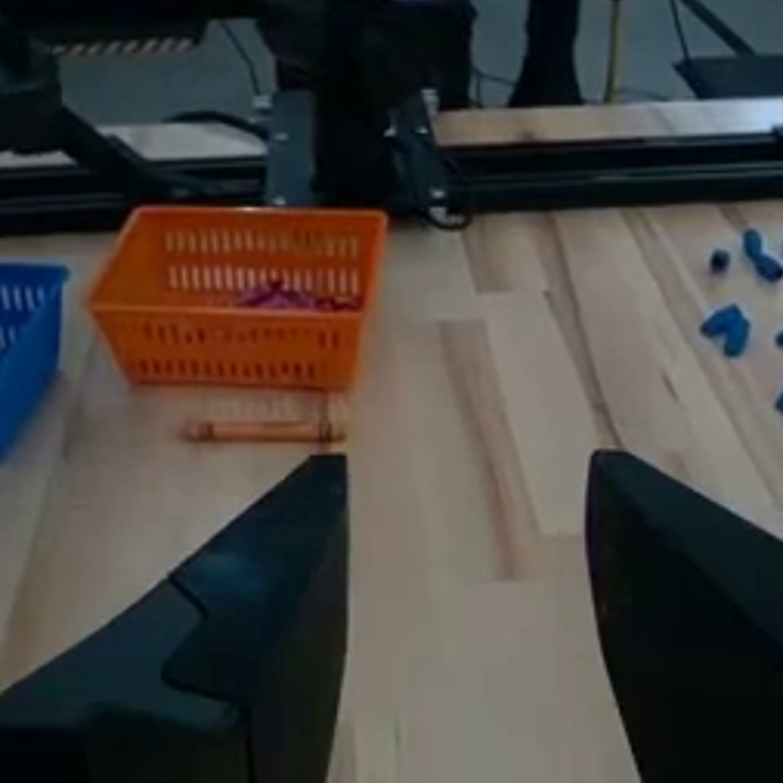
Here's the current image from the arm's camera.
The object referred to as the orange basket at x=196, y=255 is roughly 16 centimeters long.
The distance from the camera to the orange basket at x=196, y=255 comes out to 60 centimeters.
